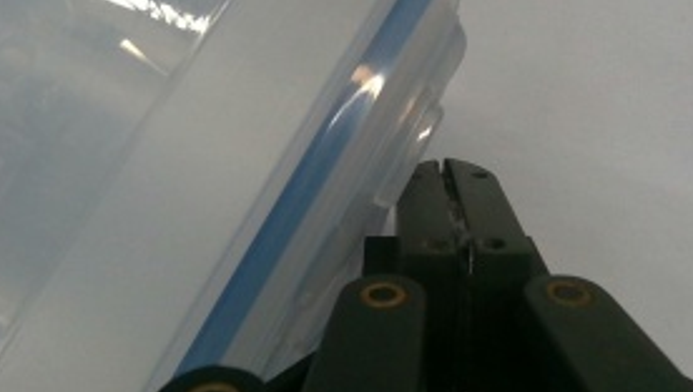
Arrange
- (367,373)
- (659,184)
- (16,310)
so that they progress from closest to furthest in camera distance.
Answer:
(367,373)
(659,184)
(16,310)

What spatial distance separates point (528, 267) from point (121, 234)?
126 mm

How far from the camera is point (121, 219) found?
0.547 ft

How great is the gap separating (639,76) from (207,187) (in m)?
0.126

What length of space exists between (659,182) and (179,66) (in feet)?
0.466

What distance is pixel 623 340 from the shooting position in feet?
0.200

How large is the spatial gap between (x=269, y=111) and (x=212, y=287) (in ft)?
0.177

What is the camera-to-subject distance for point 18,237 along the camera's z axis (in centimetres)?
16.7

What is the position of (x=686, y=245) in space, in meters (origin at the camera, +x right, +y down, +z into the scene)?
(0.085, 0.012, 0.130)

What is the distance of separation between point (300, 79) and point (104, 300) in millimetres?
84

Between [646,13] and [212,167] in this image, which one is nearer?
[646,13]

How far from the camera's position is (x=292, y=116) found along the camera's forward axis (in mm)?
166

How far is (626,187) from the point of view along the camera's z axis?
0.441ft

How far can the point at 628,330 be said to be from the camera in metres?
0.063

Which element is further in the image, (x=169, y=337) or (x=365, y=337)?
(x=169, y=337)

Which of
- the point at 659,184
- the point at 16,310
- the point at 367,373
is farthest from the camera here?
the point at 16,310

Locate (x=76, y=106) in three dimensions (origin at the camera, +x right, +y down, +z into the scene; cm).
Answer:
(-8.2, -2.8, 17.4)

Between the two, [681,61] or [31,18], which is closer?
[681,61]

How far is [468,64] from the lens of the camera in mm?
146

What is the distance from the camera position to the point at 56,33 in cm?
17.8

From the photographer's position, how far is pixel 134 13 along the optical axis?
6.92 inches

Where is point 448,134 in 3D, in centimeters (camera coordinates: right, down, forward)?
(2.7, -1.6, 14.3)

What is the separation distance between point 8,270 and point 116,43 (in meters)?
0.073
